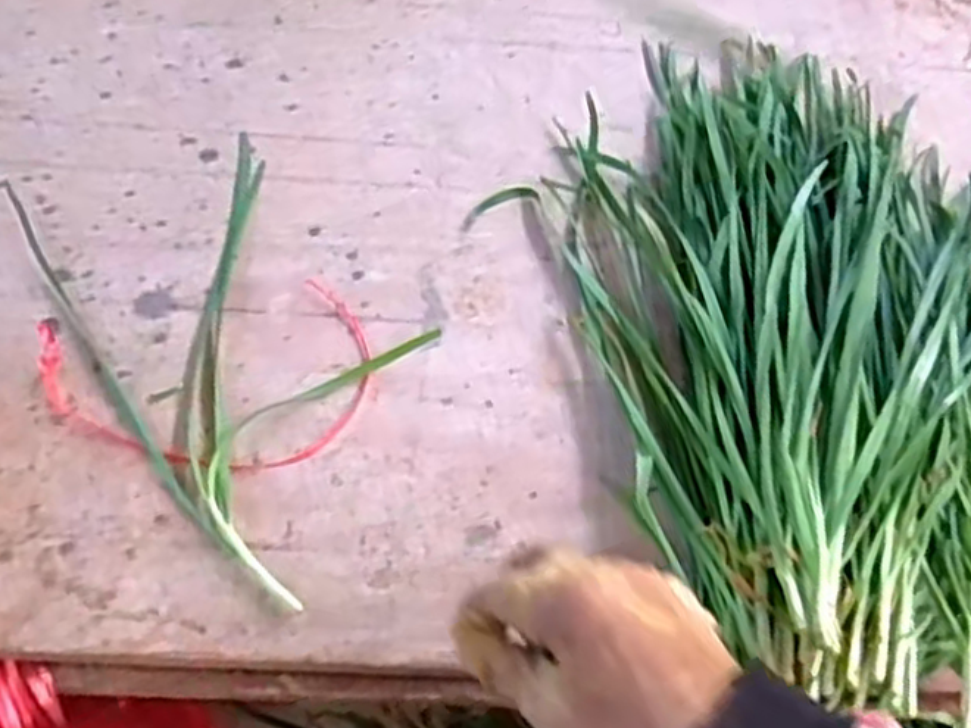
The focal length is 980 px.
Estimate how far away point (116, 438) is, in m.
0.524
